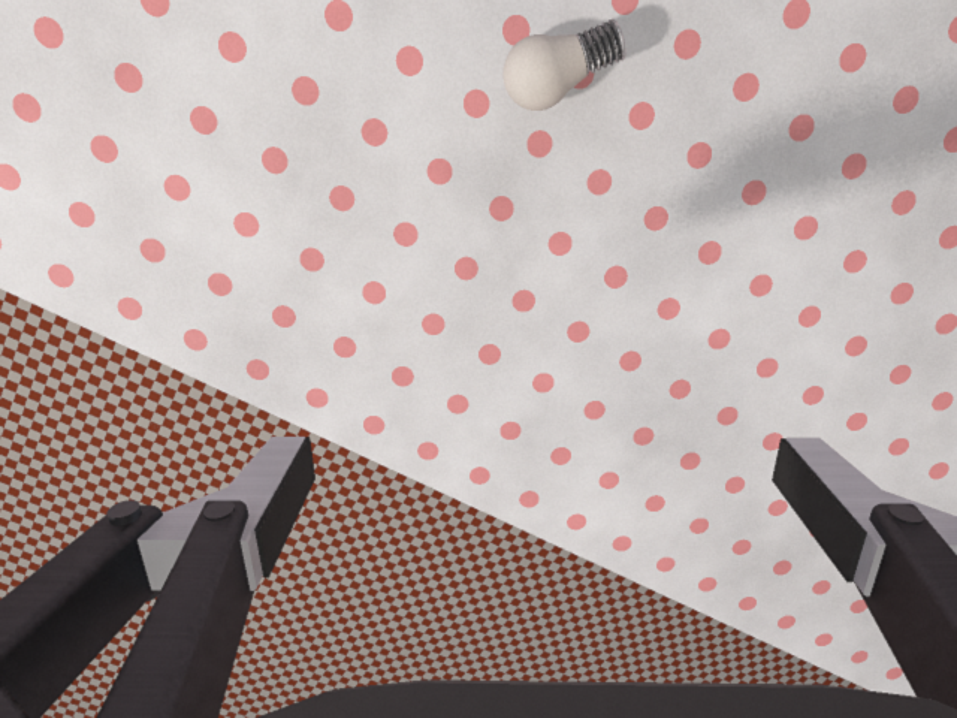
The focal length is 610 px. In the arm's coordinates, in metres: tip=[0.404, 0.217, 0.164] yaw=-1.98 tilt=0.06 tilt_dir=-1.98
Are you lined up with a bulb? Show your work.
Bulb: pixel (558, 63)
Going straight down, the gripper lands at: (503, 302)
Offset right in the picture ≈ 0.014 m
Offset up in the picture ≈ 0.076 m
Picture right, in the arm's axes = (cos(yaw), sin(yaw)) = (cos(-1.98), sin(-1.98)) = (-0.398, -0.917)
Picture up, in the arm's axes = (-sin(yaw), cos(yaw)) = (0.917, -0.398)
Move = offset right × picture right + offset up × picture up = 0.014 × (-0.398, -0.917) + 0.076 × (0.917, -0.398) = (0.064, -0.043) m
Goal = tip + move = (0.404, 0.217) + (0.064, -0.043) = (0.468, 0.174) m
Length of the move = √(0.064² + (-0.043)²) = 0.077 m
Lined up (within 0.02 m)? 0.077 ≥ 0.02, so no
